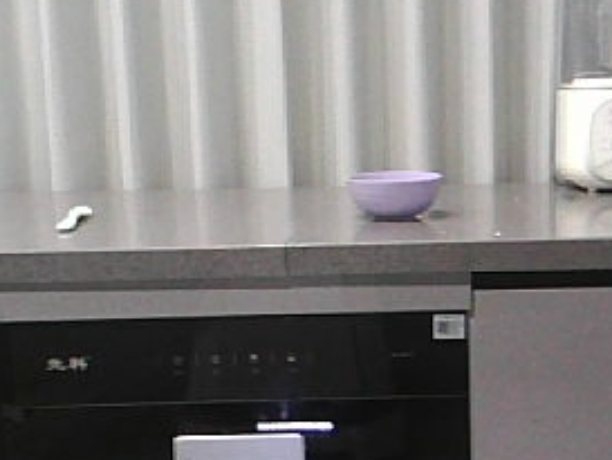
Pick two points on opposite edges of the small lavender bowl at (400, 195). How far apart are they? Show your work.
Real size ≈ 11.3 cm
Endpoints: (353, 195), (436, 195)
Apparent size = 436 - 353 = 83 px
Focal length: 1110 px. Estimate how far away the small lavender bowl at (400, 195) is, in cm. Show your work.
Depth = focal length · real size / apparent size = 1110 · 11.3 / 83 = 151.1 cm
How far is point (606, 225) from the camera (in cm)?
146.2
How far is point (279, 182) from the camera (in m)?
1.976
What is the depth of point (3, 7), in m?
1.954
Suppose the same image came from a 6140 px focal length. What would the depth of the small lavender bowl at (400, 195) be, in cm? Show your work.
Depth = focal length · real size / apparent size = 6140 · 11.3 / 83 = 835.9 cm
